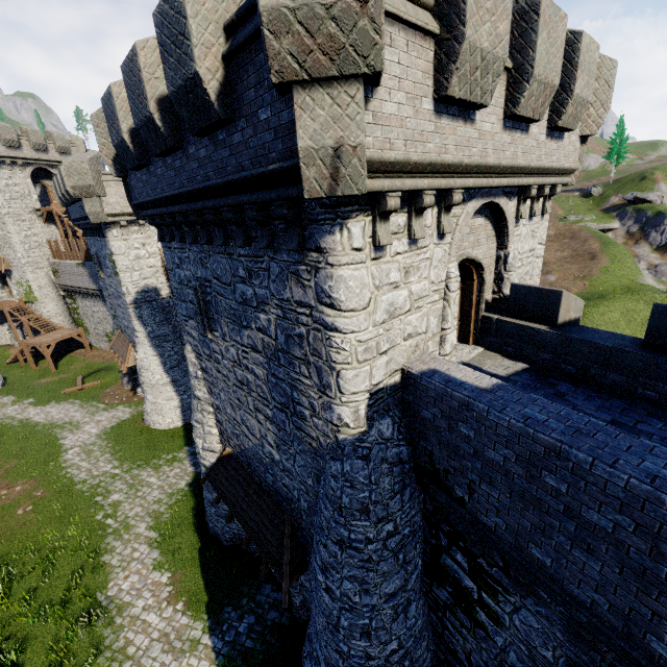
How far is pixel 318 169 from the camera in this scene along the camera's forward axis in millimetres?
4520

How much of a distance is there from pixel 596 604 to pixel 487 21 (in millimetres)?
8582

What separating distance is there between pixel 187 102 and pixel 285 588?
11635 mm

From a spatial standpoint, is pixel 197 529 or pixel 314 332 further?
pixel 197 529

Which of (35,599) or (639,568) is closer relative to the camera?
(639,568)

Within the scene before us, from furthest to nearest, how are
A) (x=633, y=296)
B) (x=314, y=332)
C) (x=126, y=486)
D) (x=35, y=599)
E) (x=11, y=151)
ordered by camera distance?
1. (x=11, y=151)
2. (x=633, y=296)
3. (x=126, y=486)
4. (x=35, y=599)
5. (x=314, y=332)

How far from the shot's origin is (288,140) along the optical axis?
473 centimetres

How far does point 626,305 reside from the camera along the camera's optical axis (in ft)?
96.2

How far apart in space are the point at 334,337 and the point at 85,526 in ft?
60.8

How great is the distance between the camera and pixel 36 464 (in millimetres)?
21047

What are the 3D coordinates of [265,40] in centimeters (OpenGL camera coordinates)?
(-78, 335, -381)

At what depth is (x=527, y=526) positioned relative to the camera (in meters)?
5.41

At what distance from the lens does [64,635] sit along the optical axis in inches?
476

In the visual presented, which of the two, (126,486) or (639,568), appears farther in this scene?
(126,486)

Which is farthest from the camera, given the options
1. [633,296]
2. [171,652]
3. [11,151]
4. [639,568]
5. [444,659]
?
[11,151]

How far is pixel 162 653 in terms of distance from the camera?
37.3 ft

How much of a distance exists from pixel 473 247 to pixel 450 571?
8.29 meters

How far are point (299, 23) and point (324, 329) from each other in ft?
13.8

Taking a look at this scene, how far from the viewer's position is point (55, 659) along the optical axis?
11445mm

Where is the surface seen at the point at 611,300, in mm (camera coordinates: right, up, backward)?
(24698, 2919, -29656)

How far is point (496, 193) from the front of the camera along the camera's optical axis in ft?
26.9

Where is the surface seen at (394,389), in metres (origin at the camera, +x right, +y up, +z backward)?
(1.32, -1.21, -7.21)

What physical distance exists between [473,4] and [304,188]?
3.44 metres
